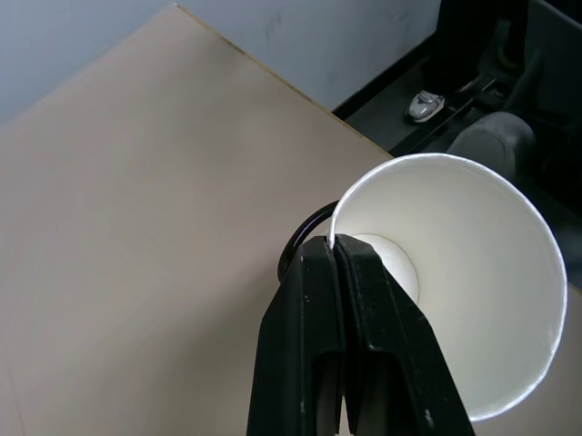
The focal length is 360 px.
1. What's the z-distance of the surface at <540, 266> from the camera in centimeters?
9.6 cm
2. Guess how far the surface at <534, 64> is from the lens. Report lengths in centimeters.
44.5 cm
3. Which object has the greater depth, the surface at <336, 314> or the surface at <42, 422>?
the surface at <42, 422>
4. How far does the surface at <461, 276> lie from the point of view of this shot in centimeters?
13.3 cm
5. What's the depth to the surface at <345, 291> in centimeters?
7.2 cm
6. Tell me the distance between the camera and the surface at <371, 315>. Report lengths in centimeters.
6.3 cm
